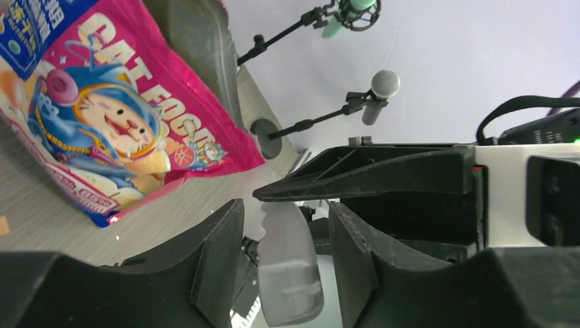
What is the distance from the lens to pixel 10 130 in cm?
39.3

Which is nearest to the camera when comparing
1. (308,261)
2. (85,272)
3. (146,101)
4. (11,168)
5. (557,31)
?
(85,272)

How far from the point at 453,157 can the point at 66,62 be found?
309 millimetres

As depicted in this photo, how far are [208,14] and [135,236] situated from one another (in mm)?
370

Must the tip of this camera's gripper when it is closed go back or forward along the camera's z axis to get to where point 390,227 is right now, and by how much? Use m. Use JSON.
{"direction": "forward", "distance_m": 0.046}

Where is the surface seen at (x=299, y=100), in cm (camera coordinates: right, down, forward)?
(2.8, -18.4, 84.2)

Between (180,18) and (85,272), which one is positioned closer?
(85,272)

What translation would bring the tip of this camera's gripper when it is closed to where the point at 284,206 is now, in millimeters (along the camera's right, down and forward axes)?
(0, 6, 19)

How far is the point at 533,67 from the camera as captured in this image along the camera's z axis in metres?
0.597

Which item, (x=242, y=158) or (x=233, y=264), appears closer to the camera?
(x=233, y=264)

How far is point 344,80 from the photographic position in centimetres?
76.3

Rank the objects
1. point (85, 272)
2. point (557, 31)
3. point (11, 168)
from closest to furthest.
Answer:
point (85, 272) < point (11, 168) < point (557, 31)

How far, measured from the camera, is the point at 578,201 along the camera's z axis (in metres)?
0.120

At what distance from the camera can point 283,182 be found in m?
0.196

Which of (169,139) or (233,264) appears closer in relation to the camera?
(233,264)

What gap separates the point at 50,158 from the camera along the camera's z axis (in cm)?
32.9

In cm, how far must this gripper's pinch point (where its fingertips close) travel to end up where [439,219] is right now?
9.6

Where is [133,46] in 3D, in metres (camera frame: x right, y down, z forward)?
(-0.129, -0.097, 0.240)

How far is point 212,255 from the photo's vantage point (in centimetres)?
8.6

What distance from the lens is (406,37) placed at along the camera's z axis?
652 mm

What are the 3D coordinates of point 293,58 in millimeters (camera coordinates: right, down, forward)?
(8, -279, 775)

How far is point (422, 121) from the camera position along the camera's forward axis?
748 millimetres

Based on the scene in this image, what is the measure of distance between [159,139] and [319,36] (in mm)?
541

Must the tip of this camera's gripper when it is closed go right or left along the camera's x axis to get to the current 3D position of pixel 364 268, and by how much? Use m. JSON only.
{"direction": "right", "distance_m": 0.022}

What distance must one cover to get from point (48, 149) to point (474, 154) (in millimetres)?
399

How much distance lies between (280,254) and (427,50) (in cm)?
69.0

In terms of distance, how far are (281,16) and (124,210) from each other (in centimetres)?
58.4
